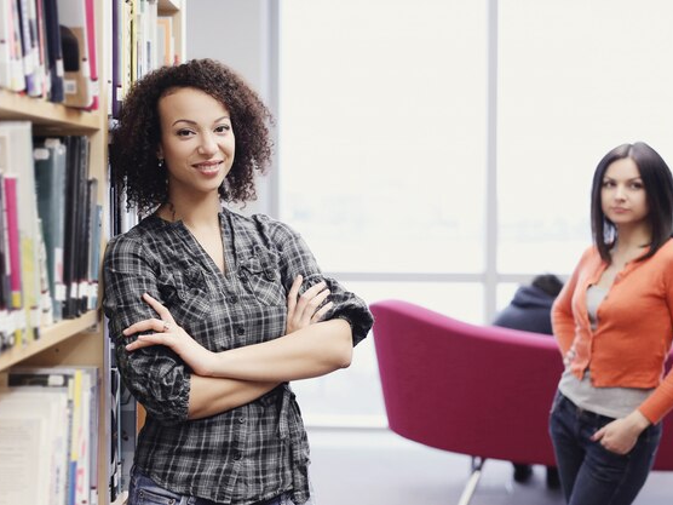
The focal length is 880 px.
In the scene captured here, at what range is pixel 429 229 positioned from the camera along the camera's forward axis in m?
5.31

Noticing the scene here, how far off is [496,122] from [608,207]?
2779 mm

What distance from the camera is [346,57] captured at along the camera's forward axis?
17.3ft

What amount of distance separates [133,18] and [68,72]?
1.61 feet

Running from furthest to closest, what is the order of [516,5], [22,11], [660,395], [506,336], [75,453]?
[516,5] → [506,336] → [660,395] → [75,453] → [22,11]

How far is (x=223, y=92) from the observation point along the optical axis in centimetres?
177

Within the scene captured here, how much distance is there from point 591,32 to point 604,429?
3.36 m

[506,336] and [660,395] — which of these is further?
[506,336]

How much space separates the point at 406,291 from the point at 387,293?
109 millimetres

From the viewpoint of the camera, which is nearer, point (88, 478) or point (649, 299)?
point (88, 478)

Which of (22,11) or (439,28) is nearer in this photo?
(22,11)

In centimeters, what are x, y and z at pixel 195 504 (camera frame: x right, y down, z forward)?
(-26, 47, 164)

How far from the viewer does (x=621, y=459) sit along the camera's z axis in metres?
2.33

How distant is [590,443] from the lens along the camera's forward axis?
2.38 meters

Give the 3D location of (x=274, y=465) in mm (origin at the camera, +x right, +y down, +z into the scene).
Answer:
(-120, 409, 1695)

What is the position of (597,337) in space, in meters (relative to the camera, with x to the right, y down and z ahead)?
(0.71, 0.23, 2.41)

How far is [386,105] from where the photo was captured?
17.3ft

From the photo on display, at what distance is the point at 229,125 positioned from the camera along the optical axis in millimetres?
1779

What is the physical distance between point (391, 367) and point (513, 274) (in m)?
1.77

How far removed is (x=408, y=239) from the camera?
5.31 meters

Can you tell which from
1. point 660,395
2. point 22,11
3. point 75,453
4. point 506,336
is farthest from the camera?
point 506,336

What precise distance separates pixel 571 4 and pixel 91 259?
420cm

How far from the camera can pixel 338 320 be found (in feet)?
5.93
